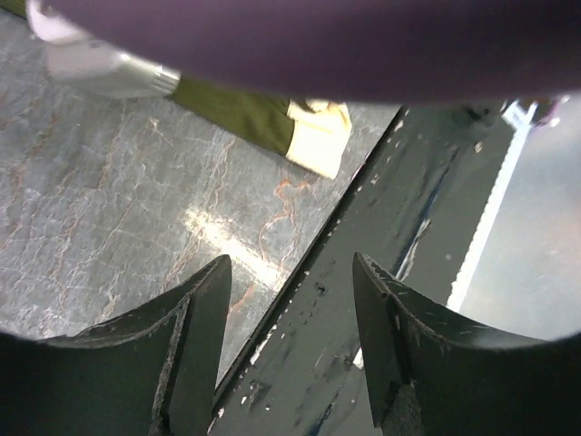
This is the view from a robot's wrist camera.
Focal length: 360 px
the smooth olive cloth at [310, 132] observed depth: 9.4 inches
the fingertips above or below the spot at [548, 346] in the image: Above
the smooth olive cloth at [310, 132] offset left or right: Right by 0.5 inches
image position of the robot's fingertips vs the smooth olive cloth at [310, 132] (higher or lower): Lower
